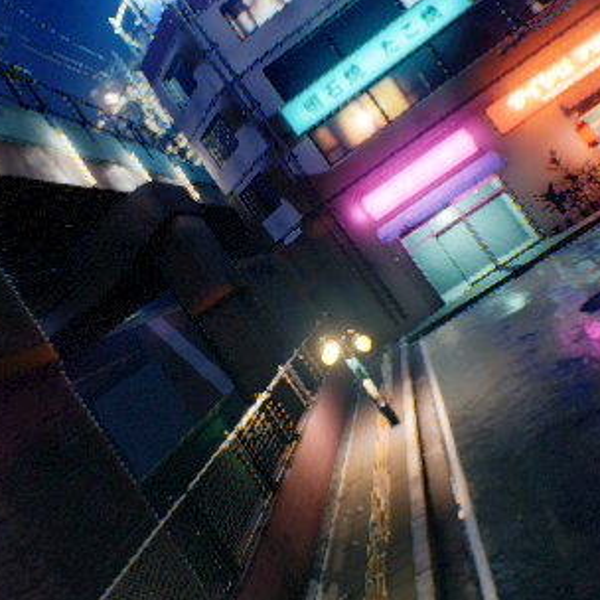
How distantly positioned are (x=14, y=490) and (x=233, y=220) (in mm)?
30569

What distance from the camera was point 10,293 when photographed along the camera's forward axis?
32.0ft

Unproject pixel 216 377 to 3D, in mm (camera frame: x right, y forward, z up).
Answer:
(-7463, 54641, -6584)

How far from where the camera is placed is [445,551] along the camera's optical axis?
322 inches

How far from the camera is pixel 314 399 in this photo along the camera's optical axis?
15.4 metres

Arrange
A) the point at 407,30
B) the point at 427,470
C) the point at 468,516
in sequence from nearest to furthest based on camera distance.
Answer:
1. the point at 468,516
2. the point at 427,470
3. the point at 407,30

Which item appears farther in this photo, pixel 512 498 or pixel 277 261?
pixel 277 261

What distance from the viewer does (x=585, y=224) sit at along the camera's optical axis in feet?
70.5

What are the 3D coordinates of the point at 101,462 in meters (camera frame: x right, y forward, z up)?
(-3.02, 9.45, -2.43)

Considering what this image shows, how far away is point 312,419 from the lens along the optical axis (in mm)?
14326

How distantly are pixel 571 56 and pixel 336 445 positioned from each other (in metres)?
16.7

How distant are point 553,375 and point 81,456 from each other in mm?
7942

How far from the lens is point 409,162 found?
79.4 ft

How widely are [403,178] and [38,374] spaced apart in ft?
57.3

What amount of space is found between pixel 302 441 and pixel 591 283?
7.87 metres

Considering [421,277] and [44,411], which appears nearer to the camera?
[44,411]

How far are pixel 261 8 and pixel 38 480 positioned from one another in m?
21.5

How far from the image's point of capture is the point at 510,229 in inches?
1051

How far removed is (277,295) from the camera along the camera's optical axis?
6057 centimetres

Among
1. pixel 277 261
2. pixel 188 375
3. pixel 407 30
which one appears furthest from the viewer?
pixel 188 375

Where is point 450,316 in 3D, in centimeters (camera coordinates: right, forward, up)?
(513, 2242, -50)

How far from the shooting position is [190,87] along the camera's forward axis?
26.4 meters

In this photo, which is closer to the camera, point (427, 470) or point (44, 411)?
point (44, 411)
